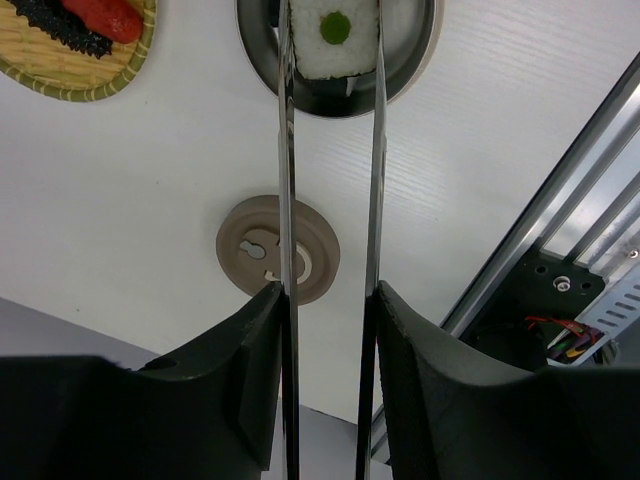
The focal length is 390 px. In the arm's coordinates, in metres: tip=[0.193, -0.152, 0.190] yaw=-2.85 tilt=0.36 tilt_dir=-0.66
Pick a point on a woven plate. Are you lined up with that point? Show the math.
Woven plate: at (36, 60)
Spot straight below the gripper: (380, 139)
Error right in the picture ≈ -0.264 m
Error up in the picture ≈ 0.054 m
Picture right, in the arm's axes = (cos(yaw), sin(yaw)) = (cos(-2.85), sin(-2.85)) = (-0.958, -0.287)
Picture up, in the arm's axes = (-sin(yaw), cos(yaw)) = (0.287, -0.958)
Move = error right * picture right + error up * picture up = -0.264 * (-0.958, -0.287) + 0.054 * (0.287, -0.958) = (0.268, 0.024) m
Goal = tip + move = (0.193, -0.152) + (0.268, 0.024) = (0.461, -0.128) m
Length of the move = sqrt(0.268^2 + 0.024^2) = 0.269 m
Lined up (within 0.02 m)? 0.269 >= 0.02, so no
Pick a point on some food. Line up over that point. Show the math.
Food: at (114, 19)
Spot straight below the gripper: (380, 139)
Error right in the picture ≈ -0.168 m
Error up in the picture ≈ 0.083 m
Picture right, in the arm's axes = (cos(yaw), sin(yaw)) = (cos(-2.85), sin(-2.85)) = (-0.958, -0.287)
Picture up, in the arm's axes = (-sin(yaw), cos(yaw)) = (0.287, -0.958)
Move = error right * picture right + error up * picture up = -0.168 * (-0.958, -0.287) + 0.083 * (0.287, -0.958) = (0.185, -0.031) m
Goal = tip + move = (0.193, -0.152) + (0.185, -0.031) = (0.378, -0.183) m
Length of the move = sqrt(0.185^2 + (-0.031)^2) = 0.188 m
Lined up before moving (within 0.02 m)? 0.188 >= 0.02, so no
